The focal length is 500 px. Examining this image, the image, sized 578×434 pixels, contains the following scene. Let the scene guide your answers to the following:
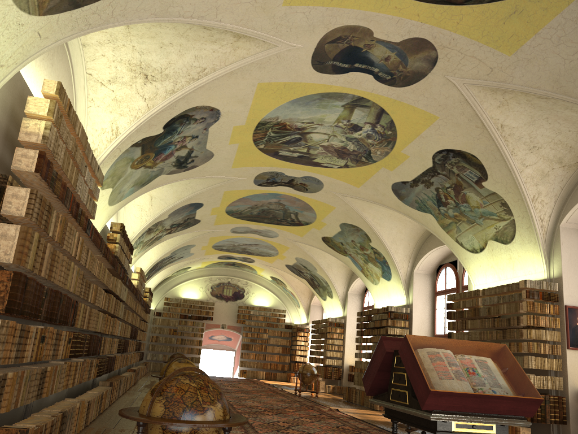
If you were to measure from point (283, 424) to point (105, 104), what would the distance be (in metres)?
8.38

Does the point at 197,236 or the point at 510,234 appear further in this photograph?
the point at 197,236

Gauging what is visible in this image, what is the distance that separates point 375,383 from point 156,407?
2.83 m

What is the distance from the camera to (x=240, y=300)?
35.7 m

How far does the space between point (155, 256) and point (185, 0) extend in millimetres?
19109

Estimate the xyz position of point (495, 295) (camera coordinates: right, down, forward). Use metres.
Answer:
(5.46, 1.82, 13.26)

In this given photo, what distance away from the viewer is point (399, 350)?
5617mm

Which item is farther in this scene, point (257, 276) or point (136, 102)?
point (257, 276)

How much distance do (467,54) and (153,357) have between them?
28935 millimetres

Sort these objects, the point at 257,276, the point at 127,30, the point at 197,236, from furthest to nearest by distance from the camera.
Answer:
the point at 257,276 > the point at 197,236 > the point at 127,30

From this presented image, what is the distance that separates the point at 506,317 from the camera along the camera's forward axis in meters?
13.6

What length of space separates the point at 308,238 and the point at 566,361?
44.8 ft

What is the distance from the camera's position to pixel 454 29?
8.82 meters

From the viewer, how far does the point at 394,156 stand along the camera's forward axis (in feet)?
45.4

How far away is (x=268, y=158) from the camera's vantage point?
15291 millimetres

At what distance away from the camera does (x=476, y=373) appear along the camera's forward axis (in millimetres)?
5206

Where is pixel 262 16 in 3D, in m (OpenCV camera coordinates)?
(-0.44, -3.53, 8.42)

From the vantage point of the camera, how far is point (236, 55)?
375 inches

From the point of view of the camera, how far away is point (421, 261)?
19.3m

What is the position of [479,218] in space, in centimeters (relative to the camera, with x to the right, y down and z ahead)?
(525, -24, 1380)

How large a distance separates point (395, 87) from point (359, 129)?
2235 mm

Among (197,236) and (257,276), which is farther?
(257,276)

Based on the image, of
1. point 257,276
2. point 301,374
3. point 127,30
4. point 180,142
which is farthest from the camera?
point 257,276
